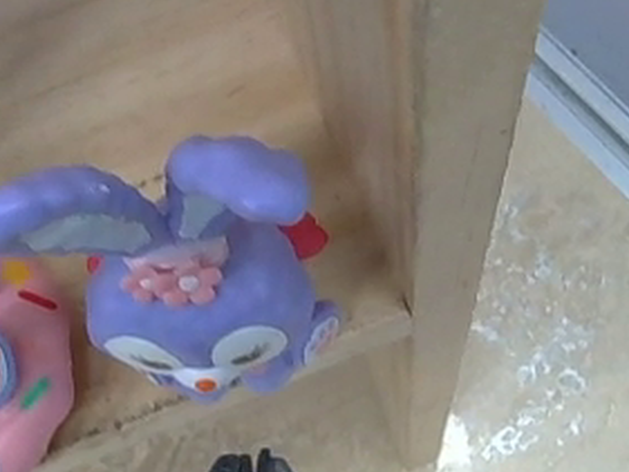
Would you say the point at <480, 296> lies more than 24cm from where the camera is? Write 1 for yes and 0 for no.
1
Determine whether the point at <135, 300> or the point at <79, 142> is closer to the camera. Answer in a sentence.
Looking at the point at <135, 300> and the point at <79, 142>, the camera sits closer to the point at <135, 300>.
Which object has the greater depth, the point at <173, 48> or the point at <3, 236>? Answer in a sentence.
In terms of distance to the camera, between the point at <173, 48> and the point at <3, 236> the larger belongs to the point at <173, 48>.
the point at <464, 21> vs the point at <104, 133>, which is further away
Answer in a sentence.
Between the point at <464, 21> and the point at <104, 133>, the object deeper in the scene is the point at <104, 133>.
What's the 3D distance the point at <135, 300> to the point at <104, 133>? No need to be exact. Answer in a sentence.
The vector from the point at <135, 300> to the point at <104, 133> has a length of 8cm.
